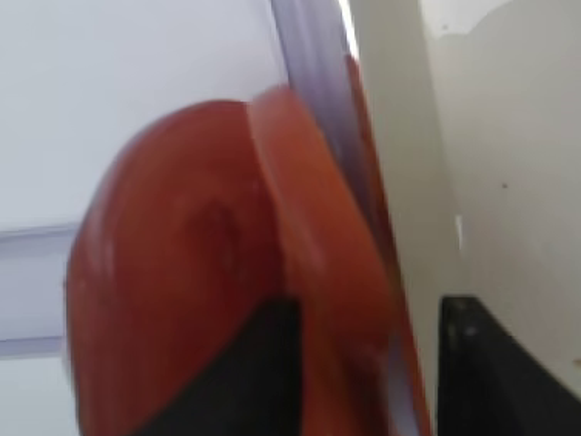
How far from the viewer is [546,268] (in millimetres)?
159

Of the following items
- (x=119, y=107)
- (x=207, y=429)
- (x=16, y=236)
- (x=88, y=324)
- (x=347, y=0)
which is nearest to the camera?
(x=207, y=429)

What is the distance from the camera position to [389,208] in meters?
0.15

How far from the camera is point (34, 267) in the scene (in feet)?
0.67

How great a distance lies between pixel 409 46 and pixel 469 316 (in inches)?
2.51

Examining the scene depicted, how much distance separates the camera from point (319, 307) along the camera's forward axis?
4.30 inches

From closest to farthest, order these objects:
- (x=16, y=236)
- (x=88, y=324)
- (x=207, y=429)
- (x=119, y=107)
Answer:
1. (x=207, y=429)
2. (x=88, y=324)
3. (x=119, y=107)
4. (x=16, y=236)

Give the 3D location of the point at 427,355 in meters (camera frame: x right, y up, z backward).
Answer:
(0.030, -0.029, -0.162)

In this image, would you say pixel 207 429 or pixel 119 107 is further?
pixel 119 107

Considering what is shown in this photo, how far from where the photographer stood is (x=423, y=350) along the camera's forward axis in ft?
0.53

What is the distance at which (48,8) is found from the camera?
6.83 inches

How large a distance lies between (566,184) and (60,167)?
11.8 cm

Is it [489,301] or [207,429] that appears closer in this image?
[207,429]

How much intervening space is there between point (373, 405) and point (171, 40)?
0.306 ft

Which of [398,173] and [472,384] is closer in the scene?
[472,384]

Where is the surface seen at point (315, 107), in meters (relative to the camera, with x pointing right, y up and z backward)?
(0.005, 0.024, -0.162)

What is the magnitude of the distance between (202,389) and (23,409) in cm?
15.3

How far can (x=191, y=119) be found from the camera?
0.408ft

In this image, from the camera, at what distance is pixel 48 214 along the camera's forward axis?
19.6 centimetres

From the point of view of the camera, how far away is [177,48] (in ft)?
0.55

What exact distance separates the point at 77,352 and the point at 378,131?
0.07m

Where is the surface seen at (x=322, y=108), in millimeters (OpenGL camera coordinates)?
(7, 23, -161)
